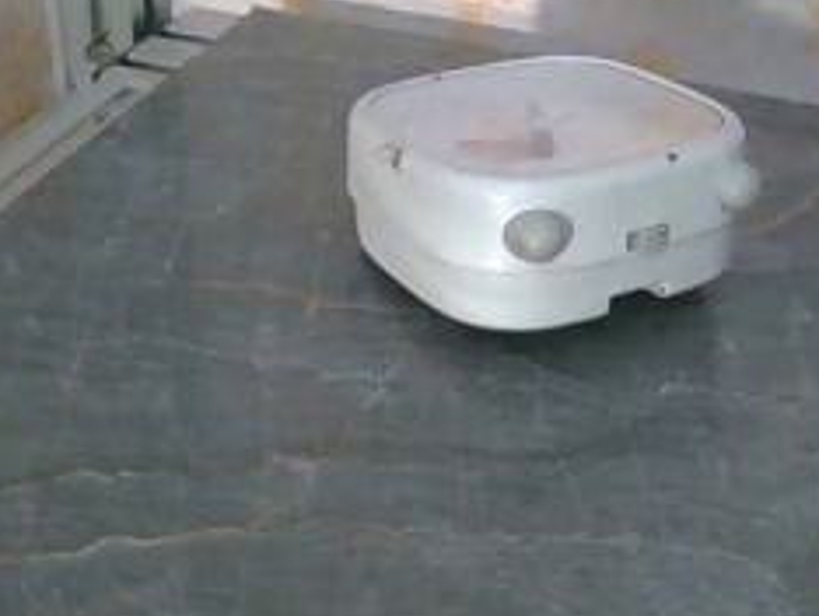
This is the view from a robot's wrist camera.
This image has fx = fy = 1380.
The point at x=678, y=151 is 5.0cm above the table.
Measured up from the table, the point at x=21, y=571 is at 0.0cm.
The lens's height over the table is 20.0cm.
